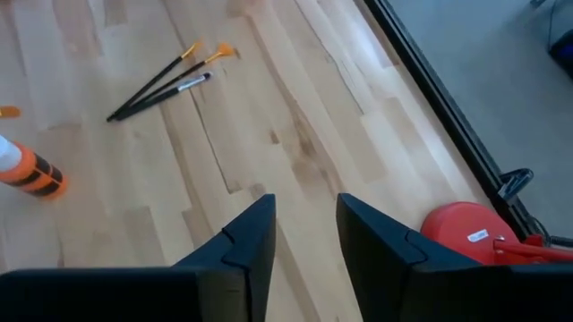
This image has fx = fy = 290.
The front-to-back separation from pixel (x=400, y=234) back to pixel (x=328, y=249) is 28 centimetres.
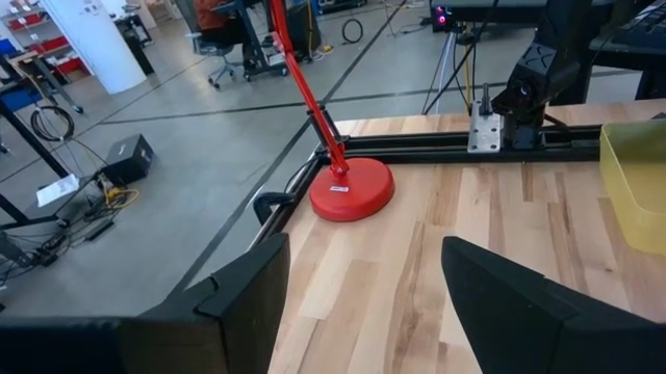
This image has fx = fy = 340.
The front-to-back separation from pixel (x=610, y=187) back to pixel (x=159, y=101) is 411 centimetres.
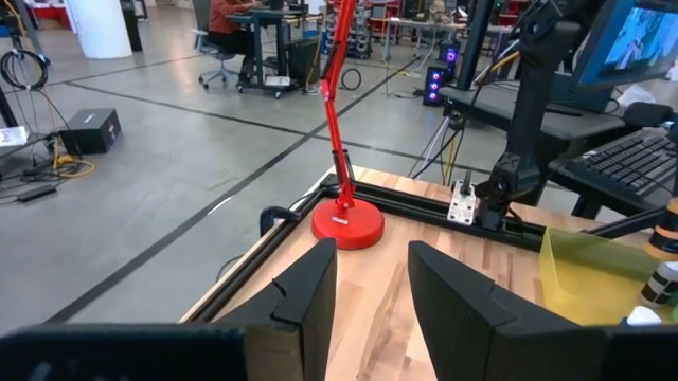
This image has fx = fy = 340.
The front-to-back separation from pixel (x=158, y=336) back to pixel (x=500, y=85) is 116 centimetres.
